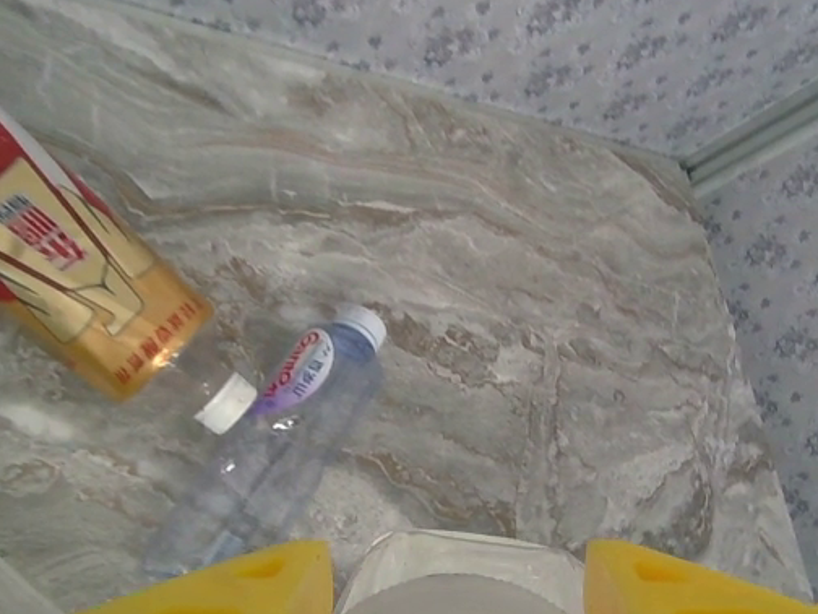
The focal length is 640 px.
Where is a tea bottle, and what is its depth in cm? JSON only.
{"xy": [51, 257], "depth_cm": 27.0}
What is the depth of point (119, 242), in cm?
28.7
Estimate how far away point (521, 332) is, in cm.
51.5
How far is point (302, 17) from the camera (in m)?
0.46
